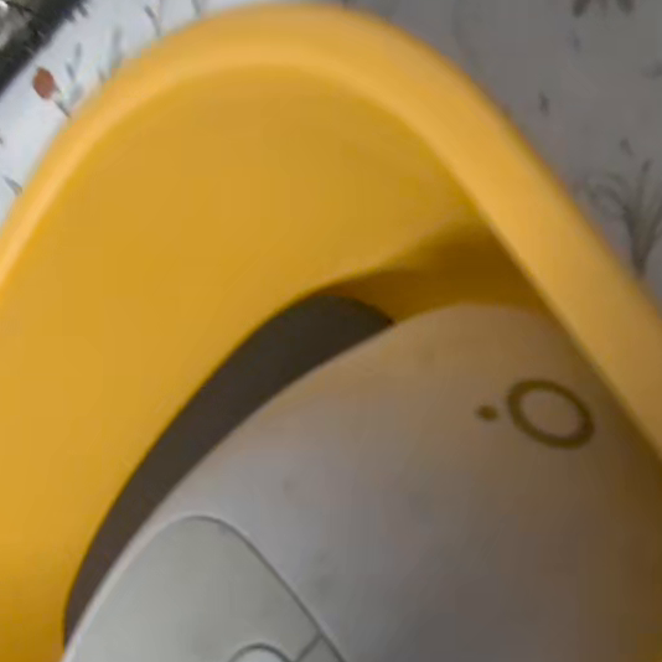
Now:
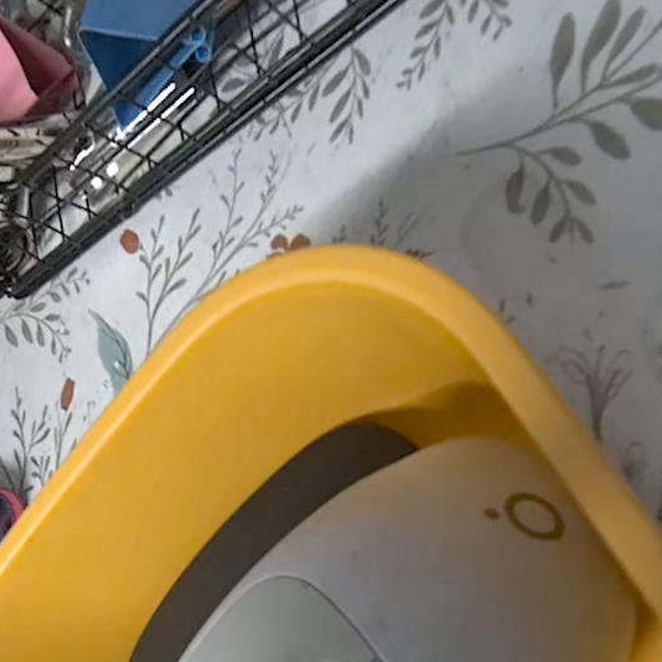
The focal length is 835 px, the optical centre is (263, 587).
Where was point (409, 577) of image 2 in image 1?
[369, 512]
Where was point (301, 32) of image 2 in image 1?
out of view
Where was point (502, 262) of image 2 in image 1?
[506, 54]
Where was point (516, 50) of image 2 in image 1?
out of view
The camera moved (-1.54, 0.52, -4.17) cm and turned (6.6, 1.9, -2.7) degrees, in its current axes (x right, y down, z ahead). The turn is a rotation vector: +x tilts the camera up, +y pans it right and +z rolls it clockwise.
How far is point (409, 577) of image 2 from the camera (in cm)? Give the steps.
Match in image 1: (369, 512)
Lens distortion: small
With the camera's turn undone = (369, 512) rotated by (-6.6, -1.9, 2.7) degrees = (342, 613)
Parallax in x = 342 - 409 = -67 px
Pixels from centre = 342 - 263 = 79 px
Depth = (focal length · move right - pixels from centre · move ahead) / parallax = (835 · (-1.54) - 79 · (-4.17)) / (-67) = (-1285.9 - (-329.43)) / (-67) = -956.47 / (-67) = 14.3 cm
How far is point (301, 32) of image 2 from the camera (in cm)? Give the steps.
Match in image 1: out of view, so can't triangulate
Estimated depth ≈ 21.5 cm
